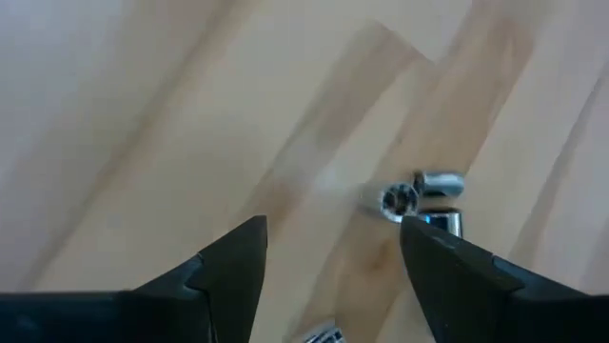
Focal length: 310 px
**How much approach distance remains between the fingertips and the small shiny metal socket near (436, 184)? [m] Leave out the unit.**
0.036

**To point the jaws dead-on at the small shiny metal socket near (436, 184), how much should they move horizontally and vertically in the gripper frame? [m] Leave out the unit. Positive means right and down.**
(+0.050, -0.002)

